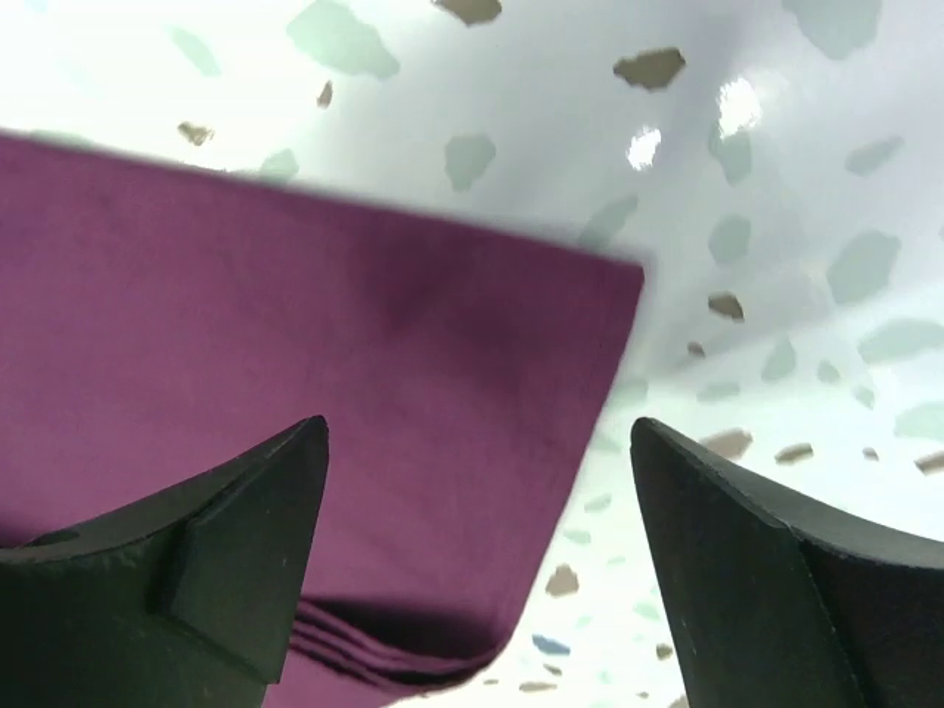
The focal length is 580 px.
[request] What is the distance that the fingertips are from the fabric at x=188, y=313?
[reply] Around 0.090 metres.
